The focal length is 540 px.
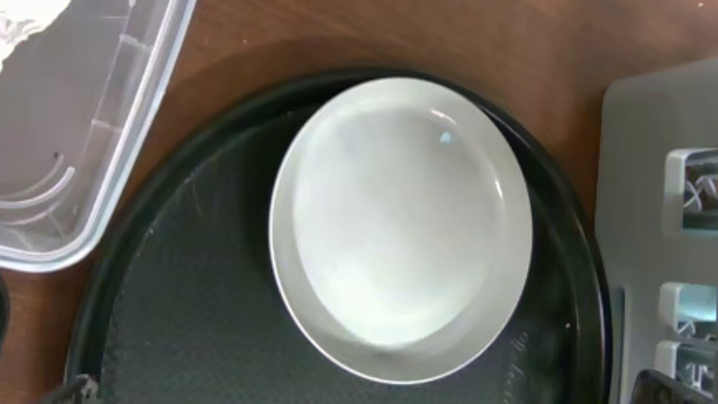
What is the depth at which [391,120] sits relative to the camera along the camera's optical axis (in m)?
0.352

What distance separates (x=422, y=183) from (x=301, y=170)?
8.6 cm

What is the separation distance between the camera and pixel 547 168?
1.266 feet

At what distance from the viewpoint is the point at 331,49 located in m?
0.343

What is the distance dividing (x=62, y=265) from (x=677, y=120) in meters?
0.416

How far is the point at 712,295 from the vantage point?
1.166 feet

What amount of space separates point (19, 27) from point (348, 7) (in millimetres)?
186

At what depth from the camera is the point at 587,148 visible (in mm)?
440

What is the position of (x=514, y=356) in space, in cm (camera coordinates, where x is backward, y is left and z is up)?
(-38.5, -11.3, -11.2)

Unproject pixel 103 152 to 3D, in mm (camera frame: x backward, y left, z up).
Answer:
(-275, 128, 25)

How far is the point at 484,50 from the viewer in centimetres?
39.8

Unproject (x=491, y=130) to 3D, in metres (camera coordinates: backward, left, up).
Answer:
(-0.370, -0.091, 0.049)

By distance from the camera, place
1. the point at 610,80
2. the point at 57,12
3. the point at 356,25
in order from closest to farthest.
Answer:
the point at 57,12
the point at 356,25
the point at 610,80

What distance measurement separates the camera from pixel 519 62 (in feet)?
1.357

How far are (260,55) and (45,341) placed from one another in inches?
7.47

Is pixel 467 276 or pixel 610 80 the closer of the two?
pixel 467 276

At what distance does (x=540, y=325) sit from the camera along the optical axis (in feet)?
1.304

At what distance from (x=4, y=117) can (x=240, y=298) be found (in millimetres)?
145

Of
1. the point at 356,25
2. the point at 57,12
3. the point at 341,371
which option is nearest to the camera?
the point at 57,12

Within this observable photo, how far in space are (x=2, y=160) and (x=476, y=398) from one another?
313 millimetres

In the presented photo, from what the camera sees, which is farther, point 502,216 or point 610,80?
point 610,80

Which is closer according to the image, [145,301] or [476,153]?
[145,301]

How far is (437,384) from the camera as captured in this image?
1.166ft
